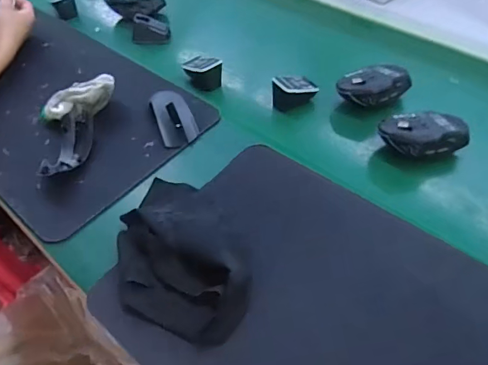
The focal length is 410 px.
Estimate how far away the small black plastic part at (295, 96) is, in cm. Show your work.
Edge pixels: (272, 90), (319, 90)
True span ≈ 7.1 cm
Apparent span = 319 − 272 = 47 px
Distance = focal length × true span / apparent span = 410 × 7.1 / 47 = 61.9 cm
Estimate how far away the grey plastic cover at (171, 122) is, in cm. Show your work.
Edge pixels: (161, 90), (181, 146)
True span ≈ 8.5 cm
Apparent span = √((181 − 161)² + (146 − 90)²) = 59 px
Distance = focal length × true span / apparent span = 410 × 8.5 / 59 = 59.1 cm
